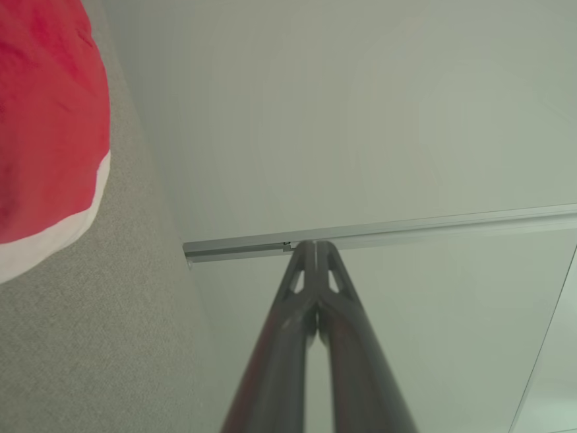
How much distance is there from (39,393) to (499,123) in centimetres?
64.6

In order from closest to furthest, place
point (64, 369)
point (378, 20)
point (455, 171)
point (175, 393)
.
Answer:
point (64, 369) → point (175, 393) → point (378, 20) → point (455, 171)

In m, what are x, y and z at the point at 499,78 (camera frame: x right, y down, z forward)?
(0.338, -0.221, 0.484)

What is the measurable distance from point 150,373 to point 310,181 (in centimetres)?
38.3

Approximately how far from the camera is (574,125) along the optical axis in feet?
1.678

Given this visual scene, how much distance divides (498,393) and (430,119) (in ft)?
2.786

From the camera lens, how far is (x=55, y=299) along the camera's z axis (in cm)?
20.4

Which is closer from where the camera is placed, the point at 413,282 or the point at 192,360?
the point at 192,360

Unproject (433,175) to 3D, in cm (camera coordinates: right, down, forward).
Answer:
(26.5, -7.5, 57.5)

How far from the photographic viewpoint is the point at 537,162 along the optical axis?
54.8 cm

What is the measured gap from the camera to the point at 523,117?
0.511 metres

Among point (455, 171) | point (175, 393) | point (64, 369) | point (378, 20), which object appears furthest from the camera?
point (455, 171)

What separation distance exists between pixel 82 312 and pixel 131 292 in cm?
6.4

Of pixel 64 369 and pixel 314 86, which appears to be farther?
pixel 314 86

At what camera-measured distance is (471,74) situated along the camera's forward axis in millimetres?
483

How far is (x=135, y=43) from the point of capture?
510 millimetres

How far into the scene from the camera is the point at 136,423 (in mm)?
276

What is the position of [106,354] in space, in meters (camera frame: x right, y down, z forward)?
(-0.129, 0.098, 0.245)

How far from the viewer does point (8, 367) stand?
17.2 centimetres

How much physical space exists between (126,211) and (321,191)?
14.25 inches

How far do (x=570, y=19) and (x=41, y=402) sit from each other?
73.8 centimetres

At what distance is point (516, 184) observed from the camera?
0.570 metres

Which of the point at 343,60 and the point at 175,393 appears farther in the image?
the point at 343,60
